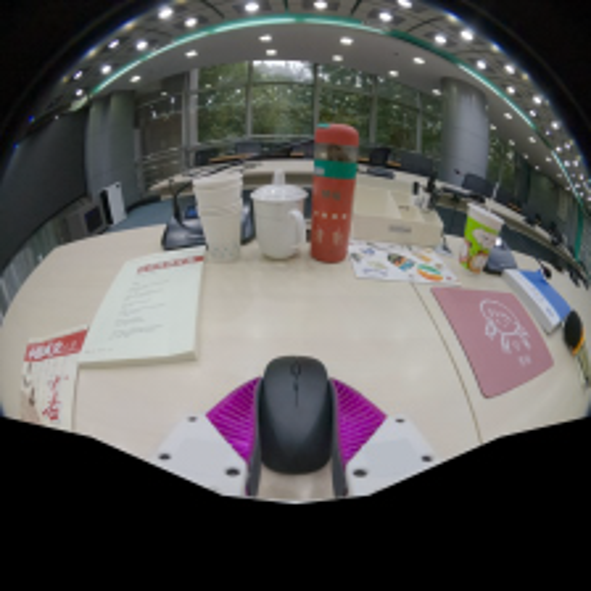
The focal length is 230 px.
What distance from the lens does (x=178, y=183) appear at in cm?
132.8

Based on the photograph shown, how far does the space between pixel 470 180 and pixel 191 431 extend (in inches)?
159.59

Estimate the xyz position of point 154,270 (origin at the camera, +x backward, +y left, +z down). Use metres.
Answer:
(-0.338, 0.240, -0.041)

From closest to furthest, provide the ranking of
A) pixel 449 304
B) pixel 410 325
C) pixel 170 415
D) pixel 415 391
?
pixel 170 415 → pixel 415 391 → pixel 410 325 → pixel 449 304

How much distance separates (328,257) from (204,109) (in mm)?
5354

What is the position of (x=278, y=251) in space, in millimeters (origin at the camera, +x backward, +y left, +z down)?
(-365, 28, -68)

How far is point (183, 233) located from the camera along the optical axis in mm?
428

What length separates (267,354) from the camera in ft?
0.760

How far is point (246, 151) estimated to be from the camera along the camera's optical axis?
3550mm

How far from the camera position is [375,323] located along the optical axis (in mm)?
270

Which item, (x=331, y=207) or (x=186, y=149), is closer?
(x=331, y=207)

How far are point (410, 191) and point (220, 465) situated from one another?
0.613 meters

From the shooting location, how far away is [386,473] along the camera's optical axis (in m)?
0.058

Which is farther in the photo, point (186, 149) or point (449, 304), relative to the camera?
point (186, 149)

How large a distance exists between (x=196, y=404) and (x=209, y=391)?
0.062 ft

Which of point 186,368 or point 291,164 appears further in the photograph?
point 291,164

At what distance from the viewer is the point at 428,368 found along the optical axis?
0.697ft

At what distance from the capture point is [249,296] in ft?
1.005

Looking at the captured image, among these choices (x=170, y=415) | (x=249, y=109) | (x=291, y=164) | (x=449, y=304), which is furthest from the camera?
(x=249, y=109)

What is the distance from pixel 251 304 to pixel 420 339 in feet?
0.710

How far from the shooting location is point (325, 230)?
0.346 meters

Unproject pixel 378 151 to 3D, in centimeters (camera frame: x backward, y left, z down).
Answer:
(-228.9, -100.9, -174.5)

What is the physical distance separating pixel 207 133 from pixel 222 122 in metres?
0.415
